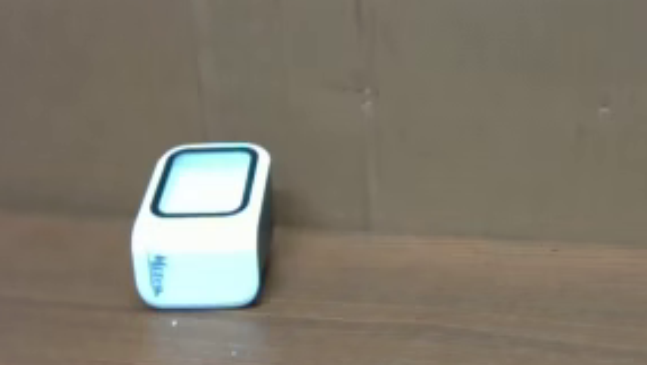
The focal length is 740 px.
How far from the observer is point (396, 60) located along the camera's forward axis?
0.60m

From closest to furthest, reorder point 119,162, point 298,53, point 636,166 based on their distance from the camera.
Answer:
point 636,166 < point 298,53 < point 119,162

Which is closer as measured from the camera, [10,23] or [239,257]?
[239,257]

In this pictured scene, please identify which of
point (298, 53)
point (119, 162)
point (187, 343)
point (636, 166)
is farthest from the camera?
point (119, 162)

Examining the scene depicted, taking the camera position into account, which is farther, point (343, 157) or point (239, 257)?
point (343, 157)

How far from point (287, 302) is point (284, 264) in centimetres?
6.5

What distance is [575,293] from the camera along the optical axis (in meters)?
0.52

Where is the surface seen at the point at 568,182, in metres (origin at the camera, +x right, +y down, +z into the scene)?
(0.201, 0.000, 0.586)

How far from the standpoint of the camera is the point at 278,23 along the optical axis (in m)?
0.62

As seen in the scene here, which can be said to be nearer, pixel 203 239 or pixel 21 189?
pixel 203 239

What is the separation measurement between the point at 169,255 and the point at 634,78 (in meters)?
0.37

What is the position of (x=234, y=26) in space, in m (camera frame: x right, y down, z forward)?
(-0.071, -0.128, 0.639)

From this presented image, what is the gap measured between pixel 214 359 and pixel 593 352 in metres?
0.24

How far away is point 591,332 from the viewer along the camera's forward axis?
0.47 metres

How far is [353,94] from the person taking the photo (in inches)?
24.55

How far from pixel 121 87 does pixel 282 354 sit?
33.1 centimetres

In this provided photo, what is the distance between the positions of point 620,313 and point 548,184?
0.14 meters

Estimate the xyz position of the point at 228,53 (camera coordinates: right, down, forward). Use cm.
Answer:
(-7.8, -10.8, 65.0)

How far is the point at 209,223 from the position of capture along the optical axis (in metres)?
0.53

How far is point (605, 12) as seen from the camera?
0.54 meters

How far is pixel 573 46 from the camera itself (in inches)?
21.74

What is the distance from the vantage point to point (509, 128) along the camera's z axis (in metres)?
0.59

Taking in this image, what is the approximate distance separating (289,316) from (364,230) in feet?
0.53
